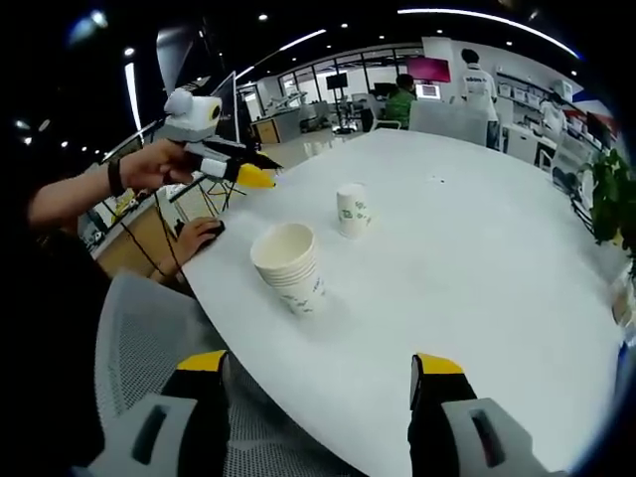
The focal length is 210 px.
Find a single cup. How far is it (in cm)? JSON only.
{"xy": [351, 210], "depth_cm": 34.4}
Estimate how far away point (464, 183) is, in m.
0.453
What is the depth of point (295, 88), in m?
4.412
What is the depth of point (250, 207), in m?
0.562
